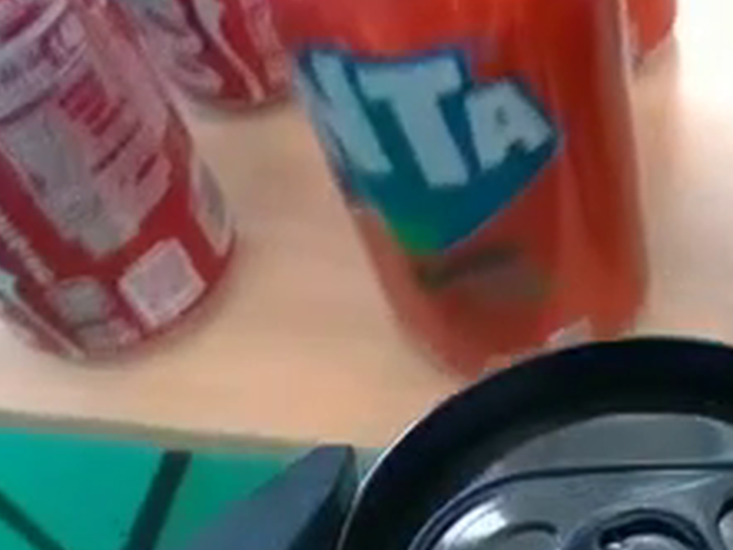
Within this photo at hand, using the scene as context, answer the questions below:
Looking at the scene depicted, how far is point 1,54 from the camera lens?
22.3cm

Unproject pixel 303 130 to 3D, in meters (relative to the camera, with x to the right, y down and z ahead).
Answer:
(-0.017, -0.042, 0.329)

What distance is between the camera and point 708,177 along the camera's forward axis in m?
0.278

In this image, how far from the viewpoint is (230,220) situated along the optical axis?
0.303 meters

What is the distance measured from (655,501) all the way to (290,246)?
213 millimetres

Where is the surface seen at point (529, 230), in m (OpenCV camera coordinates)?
(0.032, -0.009, 0.210)

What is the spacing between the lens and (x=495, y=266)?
0.217 m

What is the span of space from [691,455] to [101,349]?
209 mm

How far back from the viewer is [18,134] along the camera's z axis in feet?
0.765

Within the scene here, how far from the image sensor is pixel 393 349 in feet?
0.896

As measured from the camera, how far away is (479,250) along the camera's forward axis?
0.214m

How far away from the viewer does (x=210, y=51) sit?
1.048ft

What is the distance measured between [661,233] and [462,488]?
0.601ft

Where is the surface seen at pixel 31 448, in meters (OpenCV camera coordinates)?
(-0.141, 0.076, 0.496)

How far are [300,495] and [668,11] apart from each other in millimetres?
251

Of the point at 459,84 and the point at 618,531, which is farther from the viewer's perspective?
the point at 459,84

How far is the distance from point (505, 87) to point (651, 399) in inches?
3.47

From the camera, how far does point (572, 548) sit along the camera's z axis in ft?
0.309

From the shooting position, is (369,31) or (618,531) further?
(369,31)

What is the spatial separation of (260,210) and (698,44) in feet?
0.445

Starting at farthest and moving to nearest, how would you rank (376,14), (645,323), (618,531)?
(645,323)
(376,14)
(618,531)

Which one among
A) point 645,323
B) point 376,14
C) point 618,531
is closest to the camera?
point 618,531

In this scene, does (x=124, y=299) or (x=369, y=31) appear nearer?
(x=369, y=31)
